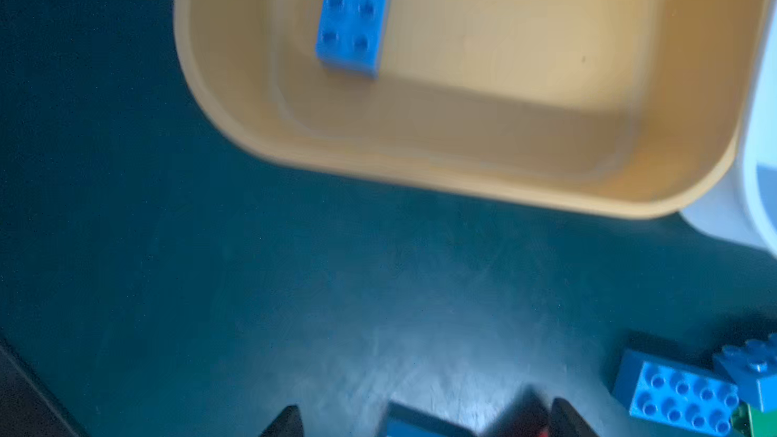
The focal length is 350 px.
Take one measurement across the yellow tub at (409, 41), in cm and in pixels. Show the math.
True size ≈ 23.9 cm
Edges: (176, 41), (758, 41)
Size in pixels = 758 - 176 = 582 px
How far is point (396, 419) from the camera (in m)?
0.227
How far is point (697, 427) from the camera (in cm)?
21.5
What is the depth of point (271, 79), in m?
0.198
